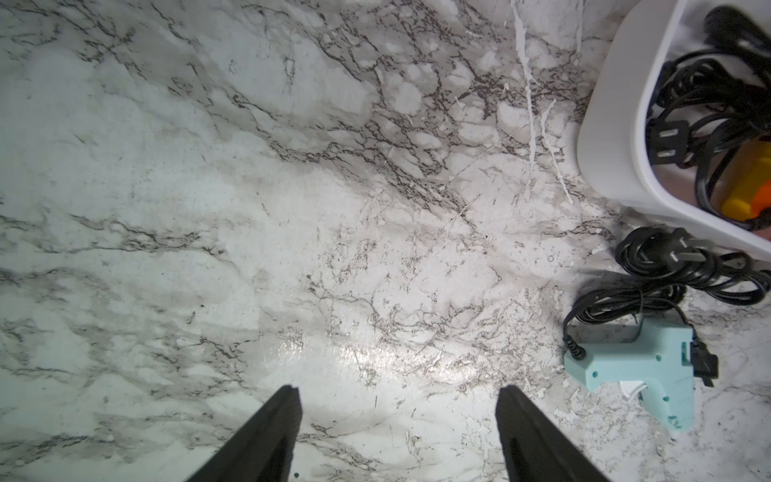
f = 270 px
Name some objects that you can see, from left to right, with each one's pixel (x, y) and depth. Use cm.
1. white plastic bin: [612, 158]; 17.3 cm
2. mint green glue gun: [657, 366]; 22.2 cm
3. coiled black cable: [702, 284]; 21.9 cm

